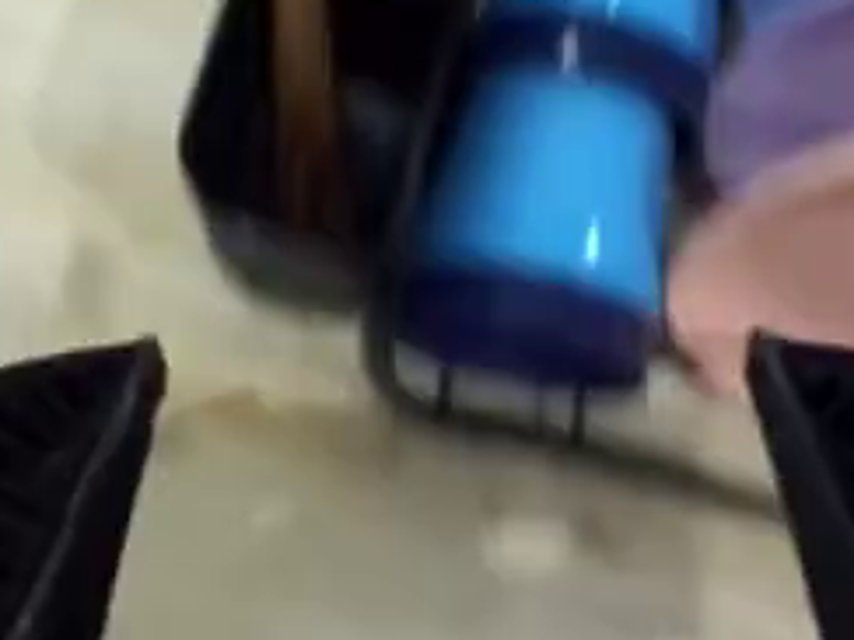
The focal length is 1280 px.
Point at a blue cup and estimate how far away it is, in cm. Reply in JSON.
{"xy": [537, 257], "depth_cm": 33.8}
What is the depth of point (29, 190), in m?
0.407
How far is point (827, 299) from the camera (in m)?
0.390
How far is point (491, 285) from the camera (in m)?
0.339
